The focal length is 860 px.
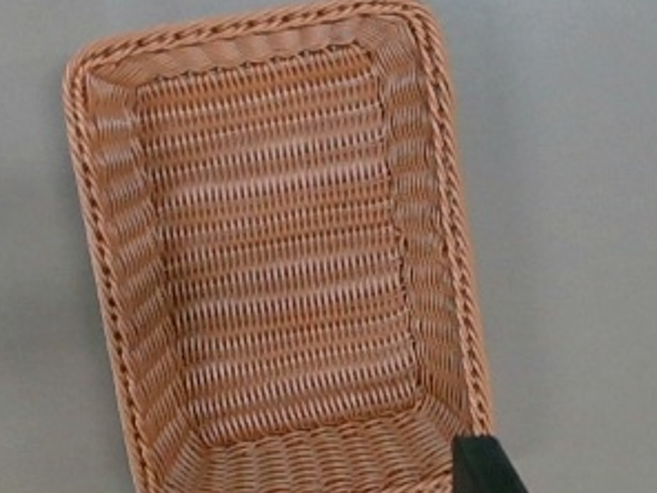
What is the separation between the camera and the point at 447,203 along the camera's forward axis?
22.08 inches

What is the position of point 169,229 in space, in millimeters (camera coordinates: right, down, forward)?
(-114, -13, 610)

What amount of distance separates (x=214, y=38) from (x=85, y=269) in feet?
0.646

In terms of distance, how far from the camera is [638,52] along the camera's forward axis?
598mm

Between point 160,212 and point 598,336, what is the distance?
1.073 feet

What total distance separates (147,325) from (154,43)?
0.644ft

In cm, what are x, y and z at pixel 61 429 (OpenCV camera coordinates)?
(-19.9, 13.5, 64.2)

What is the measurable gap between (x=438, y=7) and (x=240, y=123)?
0.518 ft

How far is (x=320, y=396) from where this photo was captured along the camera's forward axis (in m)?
0.646

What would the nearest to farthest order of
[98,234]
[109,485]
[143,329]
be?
[98,234] < [143,329] < [109,485]

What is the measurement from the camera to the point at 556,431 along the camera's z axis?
664 millimetres

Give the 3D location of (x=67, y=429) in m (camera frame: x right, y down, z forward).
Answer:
(-0.194, 0.135, 0.643)

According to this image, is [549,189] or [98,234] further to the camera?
[549,189]

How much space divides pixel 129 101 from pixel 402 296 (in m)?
0.238

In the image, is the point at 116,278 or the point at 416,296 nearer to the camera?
the point at 116,278

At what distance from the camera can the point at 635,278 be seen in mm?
638

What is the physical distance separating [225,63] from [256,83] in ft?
0.086

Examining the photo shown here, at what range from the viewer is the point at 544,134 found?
0.609m

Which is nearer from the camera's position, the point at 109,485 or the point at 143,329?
the point at 143,329

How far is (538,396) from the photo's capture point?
656 millimetres

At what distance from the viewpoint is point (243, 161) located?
600mm

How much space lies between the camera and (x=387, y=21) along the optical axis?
0.542 m

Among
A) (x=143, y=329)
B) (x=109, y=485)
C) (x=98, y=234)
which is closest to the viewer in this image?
(x=98, y=234)
